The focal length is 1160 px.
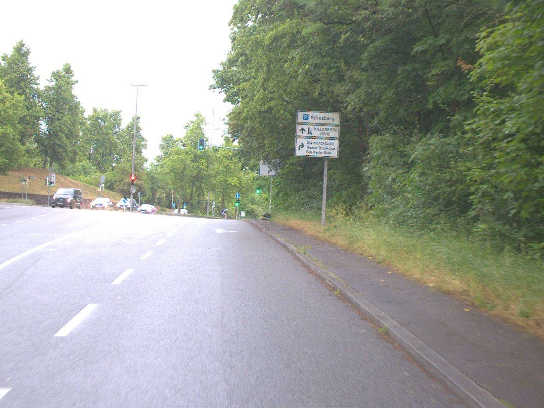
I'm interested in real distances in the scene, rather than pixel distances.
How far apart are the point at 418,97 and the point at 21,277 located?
13175mm

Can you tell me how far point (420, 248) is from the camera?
20.3 metres

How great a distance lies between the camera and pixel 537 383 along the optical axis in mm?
8512

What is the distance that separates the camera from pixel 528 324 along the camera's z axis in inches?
467

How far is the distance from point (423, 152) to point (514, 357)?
46.3 ft

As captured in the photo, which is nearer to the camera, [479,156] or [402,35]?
[479,156]

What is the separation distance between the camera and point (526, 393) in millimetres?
8126

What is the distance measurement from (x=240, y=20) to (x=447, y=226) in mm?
21097

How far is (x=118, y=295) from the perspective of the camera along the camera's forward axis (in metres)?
15.2

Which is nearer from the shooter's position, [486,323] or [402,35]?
[486,323]

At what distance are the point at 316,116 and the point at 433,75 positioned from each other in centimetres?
977

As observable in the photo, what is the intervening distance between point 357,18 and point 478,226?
861cm

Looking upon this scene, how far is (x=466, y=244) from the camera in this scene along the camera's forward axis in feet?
64.5

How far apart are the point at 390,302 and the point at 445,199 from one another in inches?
413

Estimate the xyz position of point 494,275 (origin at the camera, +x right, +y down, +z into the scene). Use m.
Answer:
(2.66, 0.85, 14.00)

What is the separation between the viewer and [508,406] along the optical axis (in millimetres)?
7573

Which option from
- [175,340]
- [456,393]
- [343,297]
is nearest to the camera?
[456,393]

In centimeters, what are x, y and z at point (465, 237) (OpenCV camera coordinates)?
(340, 58, 2054)

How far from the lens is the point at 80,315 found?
13.0 metres

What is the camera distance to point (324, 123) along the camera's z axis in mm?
40247

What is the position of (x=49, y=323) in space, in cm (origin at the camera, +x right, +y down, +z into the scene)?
(-231, 124, 1206)

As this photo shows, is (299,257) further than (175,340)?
Yes

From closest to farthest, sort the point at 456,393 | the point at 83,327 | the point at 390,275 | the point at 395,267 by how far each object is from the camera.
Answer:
the point at 456,393 < the point at 83,327 < the point at 390,275 < the point at 395,267
